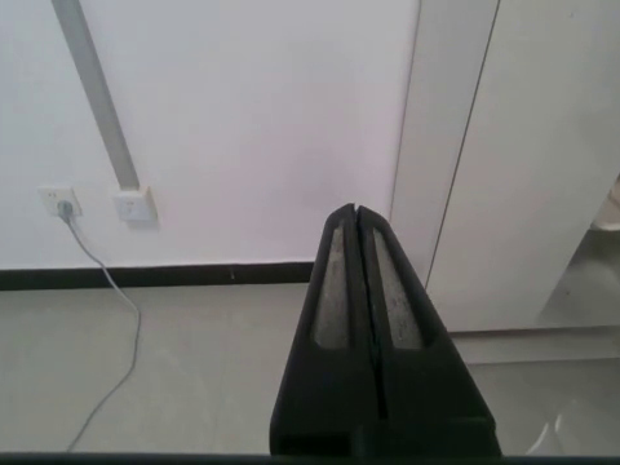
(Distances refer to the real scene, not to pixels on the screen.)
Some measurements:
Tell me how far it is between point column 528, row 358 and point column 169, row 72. approximately 100 cm
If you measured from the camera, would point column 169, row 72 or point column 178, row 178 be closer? point column 169, row 72
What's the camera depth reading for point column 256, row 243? approximately 108 cm
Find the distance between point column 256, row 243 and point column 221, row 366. approximately 31 cm
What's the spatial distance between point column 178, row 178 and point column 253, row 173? approximately 17 cm
